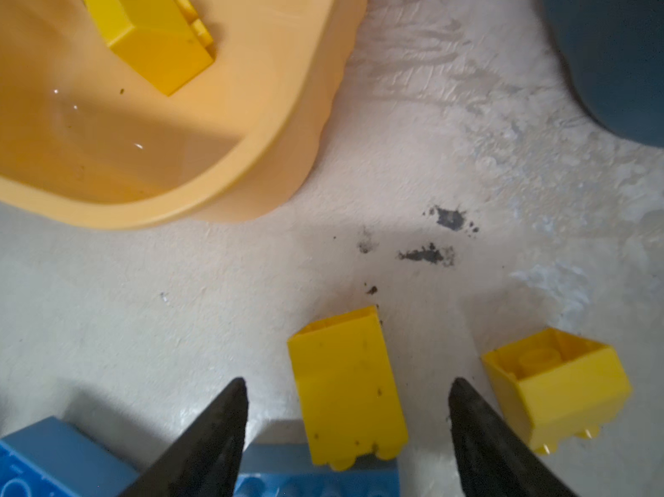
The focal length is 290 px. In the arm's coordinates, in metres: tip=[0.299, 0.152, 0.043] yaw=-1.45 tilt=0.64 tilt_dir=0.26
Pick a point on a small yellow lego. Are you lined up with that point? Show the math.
Small yellow lego: pixel (343, 363)
Where the gripper would land if it went straight down: (345, 403)
Gap right in the picture ≈ 0.000 m
Gap up in the picture ≈ 0.012 m
Picture right, in the arm's axes = (cos(yaw), sin(yaw)) = (cos(-1.45), sin(-1.45)) = (0.121, -0.993)
Picture up, in the arm's axes = (-sin(yaw), cos(yaw)) = (0.993, 0.121)
Move = gap right · picture right + gap up · picture up = 0.000 · (0.121, -0.993) + 0.012 · (0.993, 0.121) = (0.012, 0.001) m
New position = tip + move = (0.299, 0.152) + (0.012, 0.001) = (0.311, 0.153) m
Length of the move = √(0.012² + 0.001²) = 0.012 m
Lined up (within 0.02 m)? 0.012 < 0.02, so yes
